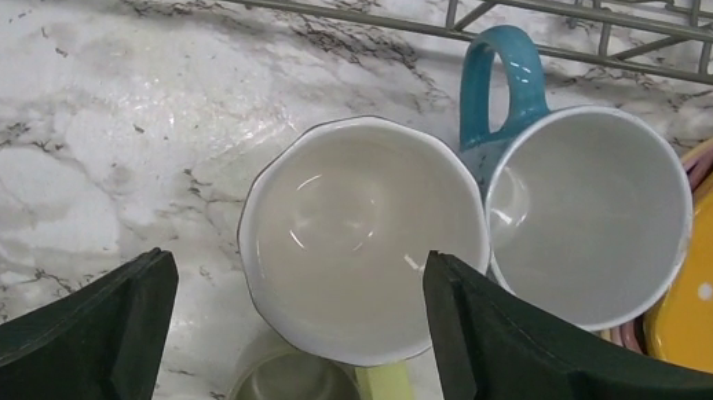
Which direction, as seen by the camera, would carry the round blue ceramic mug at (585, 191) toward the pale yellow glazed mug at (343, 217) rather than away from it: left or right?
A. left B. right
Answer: A
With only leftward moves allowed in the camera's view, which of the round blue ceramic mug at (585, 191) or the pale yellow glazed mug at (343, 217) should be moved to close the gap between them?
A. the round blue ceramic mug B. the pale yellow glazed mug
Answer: A
